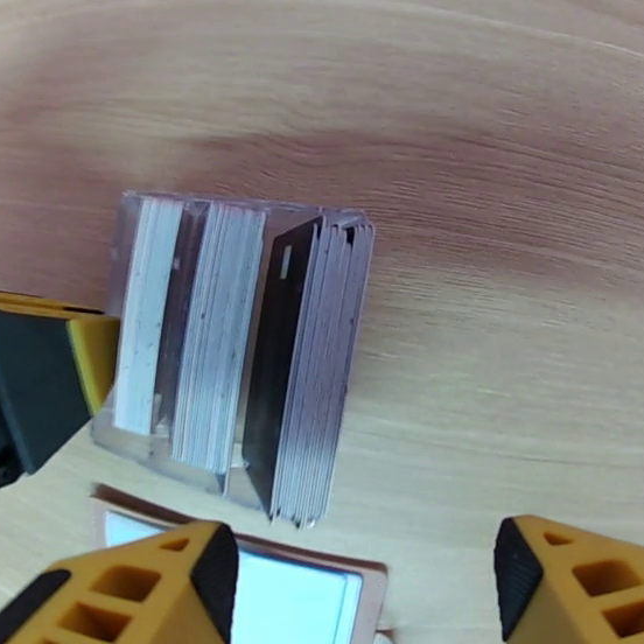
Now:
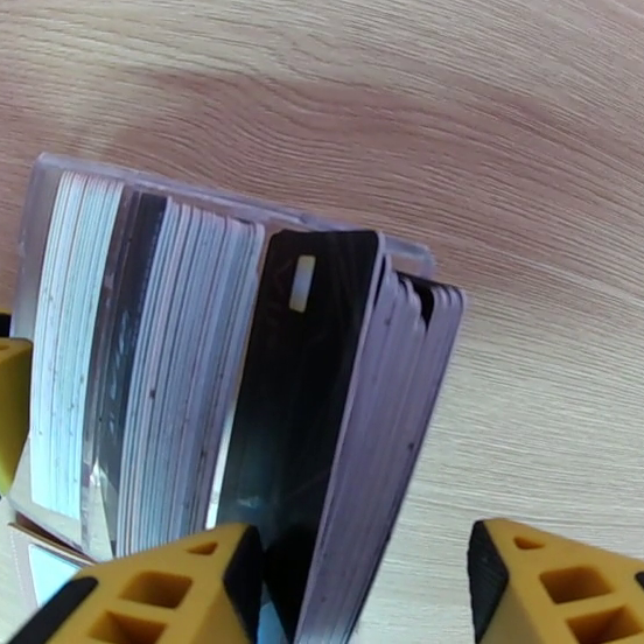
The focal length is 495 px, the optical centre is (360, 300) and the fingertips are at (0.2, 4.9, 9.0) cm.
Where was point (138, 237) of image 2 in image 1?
[194, 229]
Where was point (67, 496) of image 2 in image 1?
[141, 415]
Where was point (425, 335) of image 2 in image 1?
[351, 250]
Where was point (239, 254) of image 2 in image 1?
[252, 227]
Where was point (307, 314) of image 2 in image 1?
[286, 279]
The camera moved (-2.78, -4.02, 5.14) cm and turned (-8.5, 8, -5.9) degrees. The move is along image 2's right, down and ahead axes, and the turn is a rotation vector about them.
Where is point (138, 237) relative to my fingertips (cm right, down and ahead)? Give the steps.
Match in image 1: (194, 229)
Lens distortion: small
Without the rotation = (194, 229) rotated by (8.5, -8, 5.9) degrees = (118, 123)
Disparity in y = 123 - 237 = -114 px
Pixels from centre = 123 - 300 = -177 px
Depth = (focal length * move down - pixels from centre * move ahead) / disparity = (495 * (-4.02) - (-177) * 5.14) / (-114) = (-1989.9 - (-909.78)) / (-114) = -1080.12 / (-114) = 9.5 cm
Right of the camera ~ -4.6 cm
Down from the camera ~ -1.3 cm
Offset = (right, down, depth) - fingertips = (-4.6, -1.3, 9.5) - (0.2, 4.9, 9.0) = (-4.8, -6.2, 0.5) cm
Is that point where the fingertips would close? no
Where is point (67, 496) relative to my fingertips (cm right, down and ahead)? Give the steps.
Match in image 1: (141, 415)
Lens distortion: too large to triangulate
Estimated depth ~ 9.9 cm
Right of the camera ~ -7.4 cm
Down from the camera ~ 4.9 cm
Offset = (right, down, depth) - fingertips = (-7.4, 4.9, 9.9) - (0.2, 4.9, 9.0) = (-7.6, 0.0, 0.9) cm
Is that point where the fingertips would close? no
